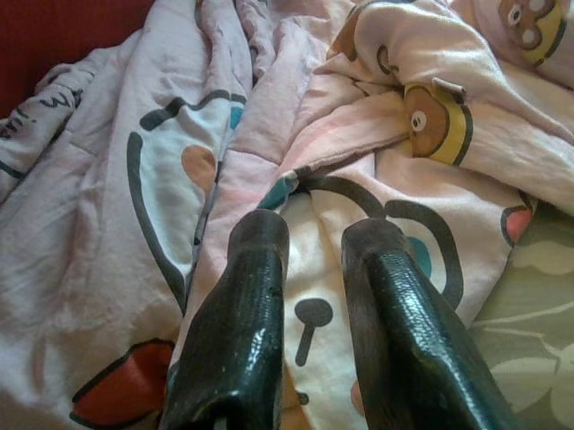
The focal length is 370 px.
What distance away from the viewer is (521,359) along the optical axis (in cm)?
20.5

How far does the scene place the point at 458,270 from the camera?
0.644 feet

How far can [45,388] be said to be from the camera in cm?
17.6

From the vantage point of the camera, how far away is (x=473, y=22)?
0.993 feet

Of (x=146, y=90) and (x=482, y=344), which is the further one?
(x=146, y=90)

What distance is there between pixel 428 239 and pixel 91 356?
0.19m

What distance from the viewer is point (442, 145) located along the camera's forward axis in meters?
0.23

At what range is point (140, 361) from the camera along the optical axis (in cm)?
19.6

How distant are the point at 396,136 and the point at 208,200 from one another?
5.29 inches

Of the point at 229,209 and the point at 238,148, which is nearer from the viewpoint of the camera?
the point at 229,209

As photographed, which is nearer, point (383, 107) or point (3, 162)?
point (3, 162)

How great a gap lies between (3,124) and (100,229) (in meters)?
0.12

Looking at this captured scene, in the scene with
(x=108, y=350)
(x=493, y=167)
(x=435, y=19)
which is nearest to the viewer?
(x=108, y=350)

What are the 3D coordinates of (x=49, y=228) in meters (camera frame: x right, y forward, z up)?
(-0.135, 0.204, -0.008)

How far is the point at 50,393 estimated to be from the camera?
17.7 cm

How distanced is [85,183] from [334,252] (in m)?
0.15

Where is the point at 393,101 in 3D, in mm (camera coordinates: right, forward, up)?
(80, 275, 87)

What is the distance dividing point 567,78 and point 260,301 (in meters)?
0.29

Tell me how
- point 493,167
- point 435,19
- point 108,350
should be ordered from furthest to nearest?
point 435,19 > point 493,167 > point 108,350

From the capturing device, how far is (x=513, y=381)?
0.20 m

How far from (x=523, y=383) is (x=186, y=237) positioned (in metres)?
0.21

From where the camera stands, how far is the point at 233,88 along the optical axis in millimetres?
300

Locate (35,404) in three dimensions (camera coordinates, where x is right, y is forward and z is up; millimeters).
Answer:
(-122, 174, -91)
